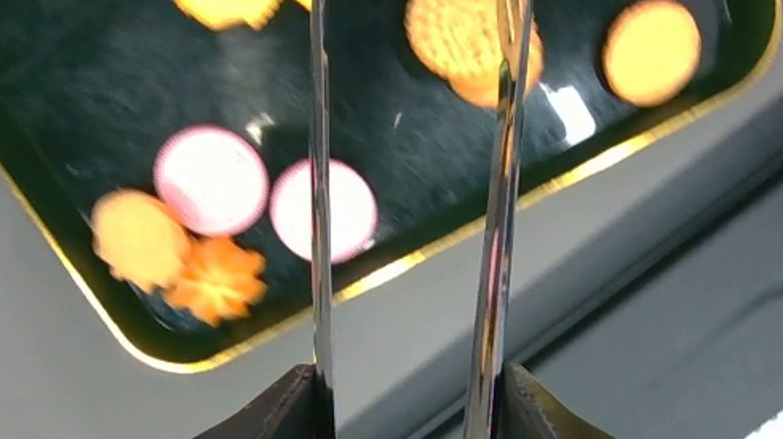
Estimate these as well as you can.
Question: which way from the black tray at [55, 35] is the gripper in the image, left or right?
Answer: Right

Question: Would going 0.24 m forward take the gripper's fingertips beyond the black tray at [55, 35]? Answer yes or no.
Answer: Yes

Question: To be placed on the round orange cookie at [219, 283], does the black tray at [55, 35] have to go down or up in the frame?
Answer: Down

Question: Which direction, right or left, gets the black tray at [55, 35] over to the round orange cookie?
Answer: Right

